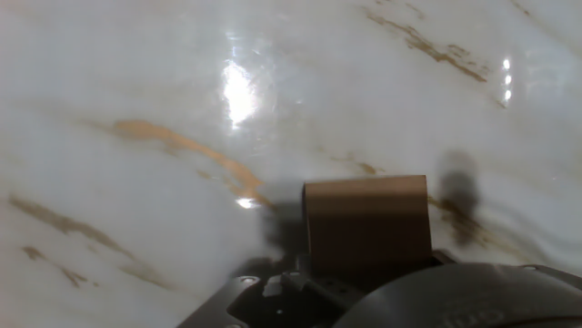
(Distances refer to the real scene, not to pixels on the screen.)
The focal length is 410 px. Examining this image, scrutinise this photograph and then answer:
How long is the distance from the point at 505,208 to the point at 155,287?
0.228 m

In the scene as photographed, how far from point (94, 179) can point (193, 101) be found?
0.245 feet

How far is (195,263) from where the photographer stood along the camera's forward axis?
25.3cm

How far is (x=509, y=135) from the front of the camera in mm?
270

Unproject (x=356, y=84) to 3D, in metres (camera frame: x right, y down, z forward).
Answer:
(0.038, -0.051, 0.259)

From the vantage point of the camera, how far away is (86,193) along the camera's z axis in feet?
0.805

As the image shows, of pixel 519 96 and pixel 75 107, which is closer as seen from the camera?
pixel 75 107

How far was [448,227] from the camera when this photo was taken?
0.268 metres

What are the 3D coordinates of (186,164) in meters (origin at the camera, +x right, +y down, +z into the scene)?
(-0.067, -0.001, 0.250)

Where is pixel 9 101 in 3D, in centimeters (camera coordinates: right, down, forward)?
(-16.7, -3.7, 23.9)

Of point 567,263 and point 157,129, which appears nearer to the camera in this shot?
point 157,129

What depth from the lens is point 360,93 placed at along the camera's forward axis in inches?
10.20

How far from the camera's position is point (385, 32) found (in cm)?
25.9

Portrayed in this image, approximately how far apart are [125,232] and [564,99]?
29.3cm

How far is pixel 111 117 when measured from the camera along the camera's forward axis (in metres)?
0.245

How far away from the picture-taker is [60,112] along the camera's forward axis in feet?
0.794

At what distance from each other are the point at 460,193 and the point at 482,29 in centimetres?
10.6

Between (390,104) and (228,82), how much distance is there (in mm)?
102

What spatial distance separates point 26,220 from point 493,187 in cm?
28.9

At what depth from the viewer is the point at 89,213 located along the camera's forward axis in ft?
0.806
